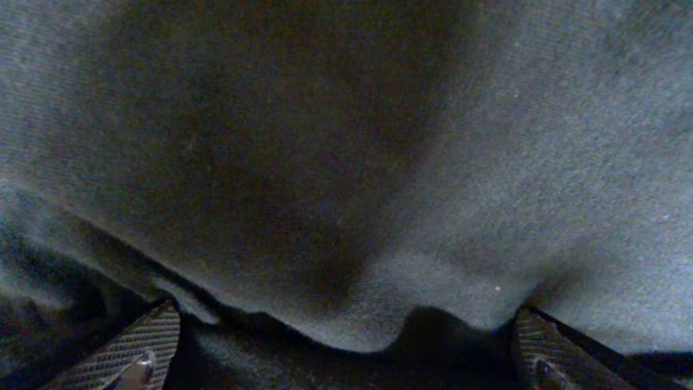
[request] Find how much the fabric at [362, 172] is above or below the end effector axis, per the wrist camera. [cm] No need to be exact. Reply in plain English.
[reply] Should be 4 cm up.
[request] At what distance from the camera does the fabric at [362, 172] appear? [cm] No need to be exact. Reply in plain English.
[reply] Roughly 8 cm from the viewpoint.
